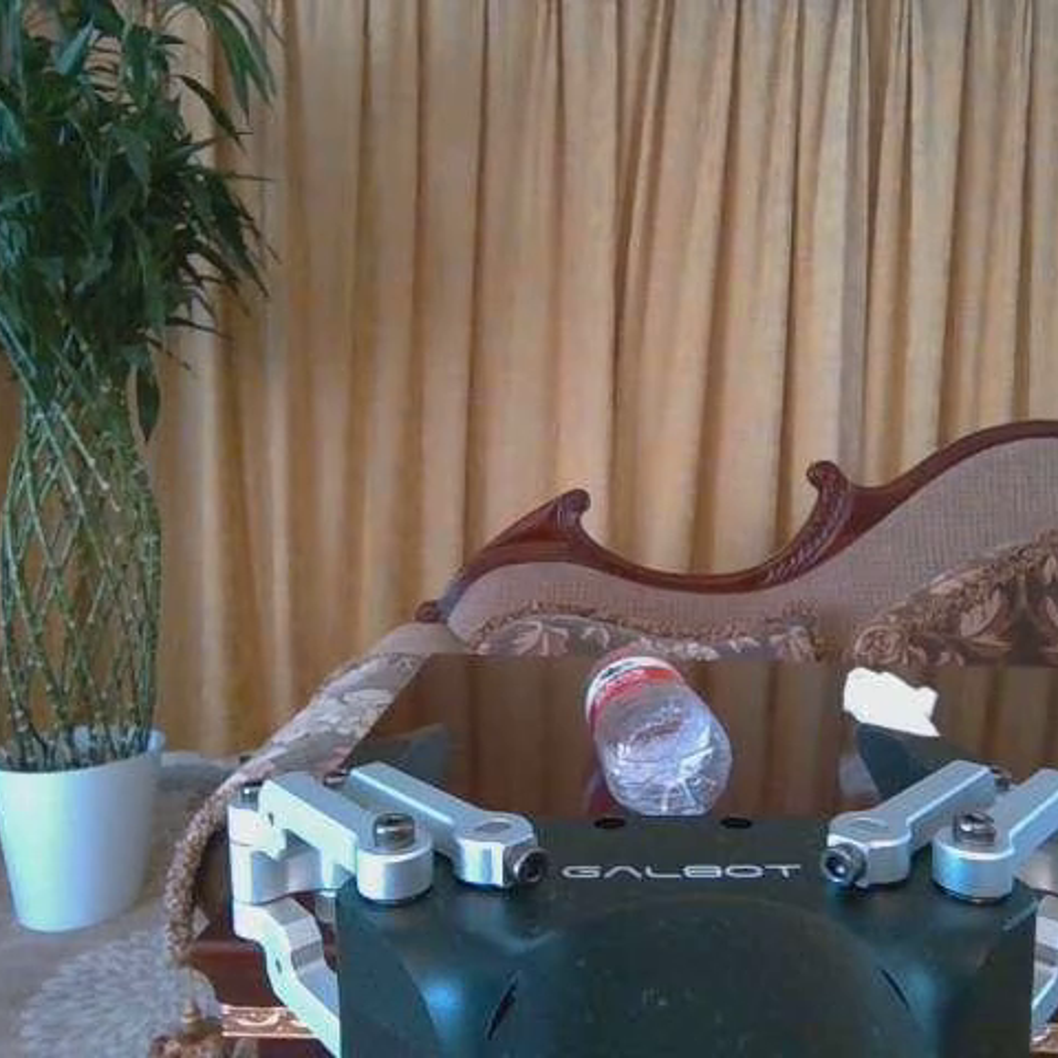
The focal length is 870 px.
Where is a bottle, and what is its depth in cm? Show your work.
Location: (660, 739)
Edge pixels: (596, 750), (719, 718)
Apparent span = sqrt((719 - 596)**2 + (750 - 718)**2) = 127 px
True span ~ 6.5 cm
Depth = focal length * true span / apparent span = 870 * 6.5 / 127 = 44.5 cm
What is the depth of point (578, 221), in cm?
239.5
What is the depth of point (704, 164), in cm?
238.0
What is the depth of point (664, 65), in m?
2.366
